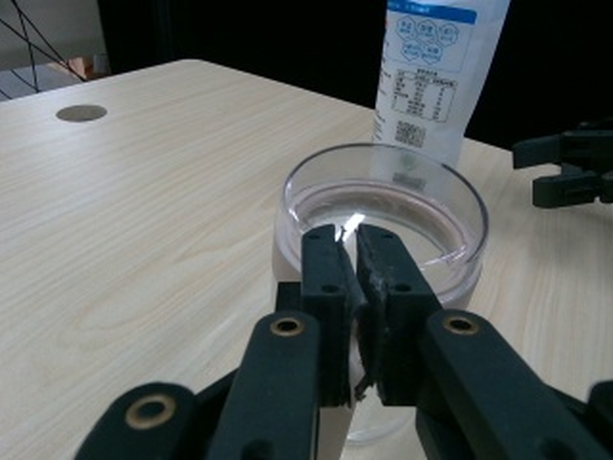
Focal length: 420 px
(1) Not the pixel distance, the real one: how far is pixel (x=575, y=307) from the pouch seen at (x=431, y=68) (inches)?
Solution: 7.2 in
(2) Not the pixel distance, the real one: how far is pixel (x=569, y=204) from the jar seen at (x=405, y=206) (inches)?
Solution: 8.1 in
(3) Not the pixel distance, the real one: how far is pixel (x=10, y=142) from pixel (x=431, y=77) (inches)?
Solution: 14.4 in
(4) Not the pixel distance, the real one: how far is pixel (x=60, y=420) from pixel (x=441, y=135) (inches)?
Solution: 10.4 in
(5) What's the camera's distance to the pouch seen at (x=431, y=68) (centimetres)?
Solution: 26.0 cm
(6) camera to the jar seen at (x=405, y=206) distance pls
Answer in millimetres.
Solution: 170 mm
